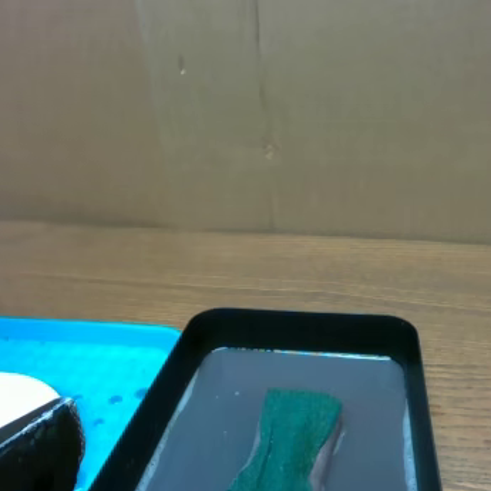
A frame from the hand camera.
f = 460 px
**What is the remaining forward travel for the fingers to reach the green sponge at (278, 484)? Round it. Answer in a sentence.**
The forward offset of the green sponge at (278, 484) from the gripper's fingertips along the gripper's axis is 4 inches.

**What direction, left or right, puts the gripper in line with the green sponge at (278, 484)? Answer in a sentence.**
To grasp the green sponge at (278, 484), the jaws have to slide left.

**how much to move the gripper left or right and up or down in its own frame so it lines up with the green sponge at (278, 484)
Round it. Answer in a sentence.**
It's 1 inch left and 6 inches down in the gripper's frame.

